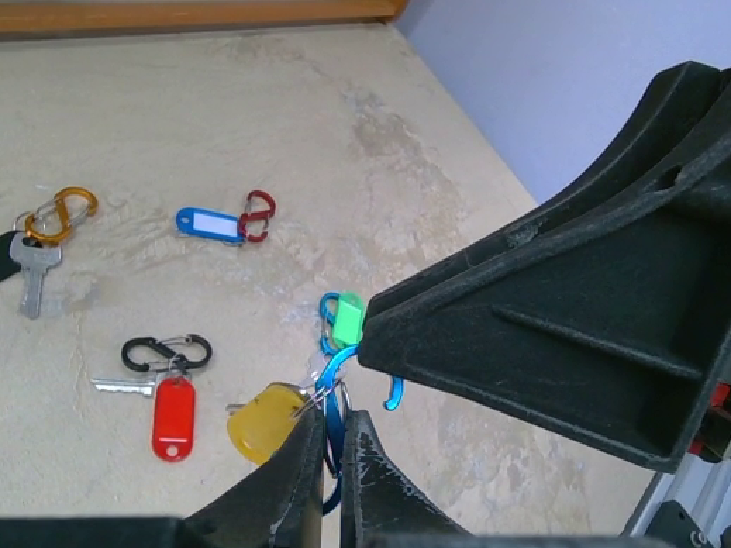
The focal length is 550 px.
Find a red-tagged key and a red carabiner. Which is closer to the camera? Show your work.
Red-tagged key: pixel (173, 407), depth ≈ 30.9 cm
Red carabiner: pixel (250, 214), depth ≈ 39.4 cm
Compare the depths: 30.9 < 39.4
Closer: red-tagged key
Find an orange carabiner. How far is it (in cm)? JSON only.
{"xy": [48, 238], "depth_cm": 31.3}
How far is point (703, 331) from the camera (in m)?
0.124
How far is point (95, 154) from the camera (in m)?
0.363
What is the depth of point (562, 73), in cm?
56.5
